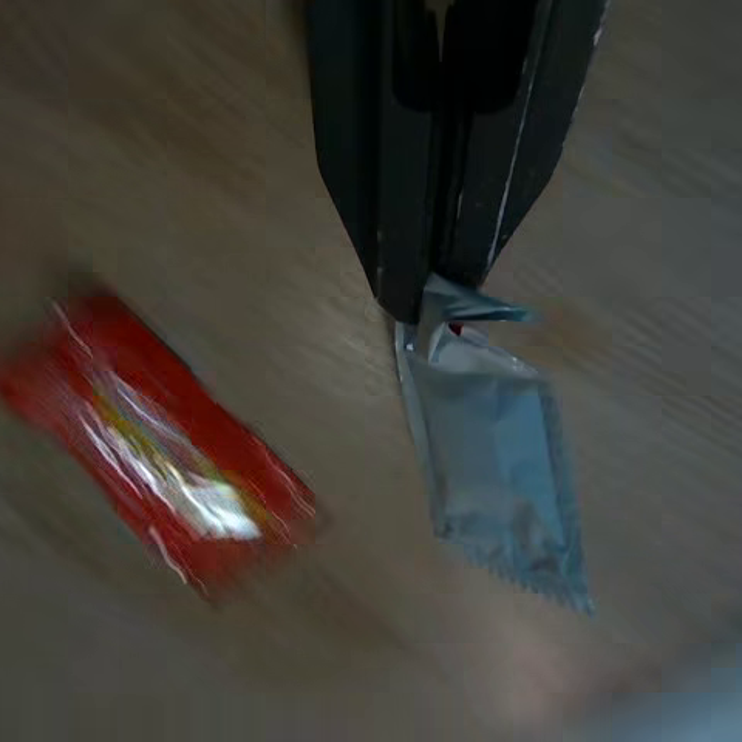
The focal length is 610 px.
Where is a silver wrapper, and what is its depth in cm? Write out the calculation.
Position in the image: (495, 449)
Edges: (423, 465), (561, 433)
Size in the image = sqrt((561 - 423)^2 + (465 - 433)^2) = 142 px
Real size: about 3.2 cm
Distance from the camera = focal length * real size / size in the image = 610 * 3.2 / 142 = 13.7 cm
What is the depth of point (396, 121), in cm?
6.6
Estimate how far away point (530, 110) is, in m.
0.066
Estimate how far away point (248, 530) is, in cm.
15.6
